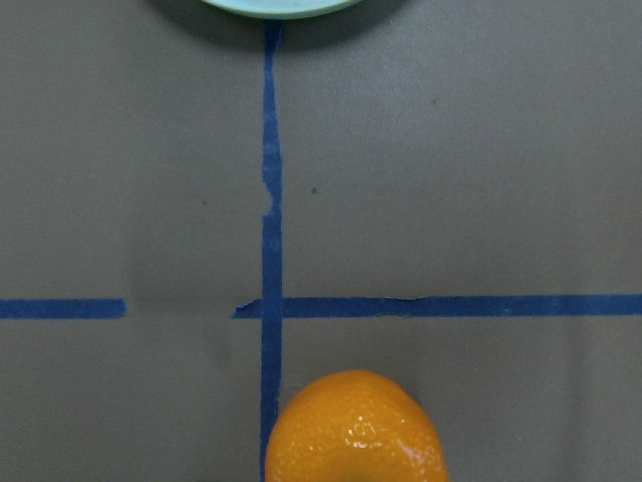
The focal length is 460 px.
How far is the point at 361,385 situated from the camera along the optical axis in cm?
18.7

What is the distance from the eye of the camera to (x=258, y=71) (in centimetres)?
23.6

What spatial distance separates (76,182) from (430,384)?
0.665ft

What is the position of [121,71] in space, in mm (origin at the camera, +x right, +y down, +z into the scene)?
(-103, -86, 239)

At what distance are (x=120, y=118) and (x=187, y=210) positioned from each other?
0.059m

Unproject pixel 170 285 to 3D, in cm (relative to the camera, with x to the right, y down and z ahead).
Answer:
(-7.5, 2.3, 23.0)

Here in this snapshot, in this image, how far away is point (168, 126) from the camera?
9.29 inches

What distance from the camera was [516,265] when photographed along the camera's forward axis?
0.736ft

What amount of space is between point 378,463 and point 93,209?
0.179m

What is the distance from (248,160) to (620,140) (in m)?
0.184

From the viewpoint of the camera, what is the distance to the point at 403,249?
22.7 cm

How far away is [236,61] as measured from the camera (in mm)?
237

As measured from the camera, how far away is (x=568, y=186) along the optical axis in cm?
22.6

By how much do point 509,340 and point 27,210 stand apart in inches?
9.76

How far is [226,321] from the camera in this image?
22.7cm

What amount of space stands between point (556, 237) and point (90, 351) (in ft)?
0.770

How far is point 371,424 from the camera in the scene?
0.172m

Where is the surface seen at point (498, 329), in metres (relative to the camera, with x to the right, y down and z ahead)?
(0.084, 0.043, 0.223)
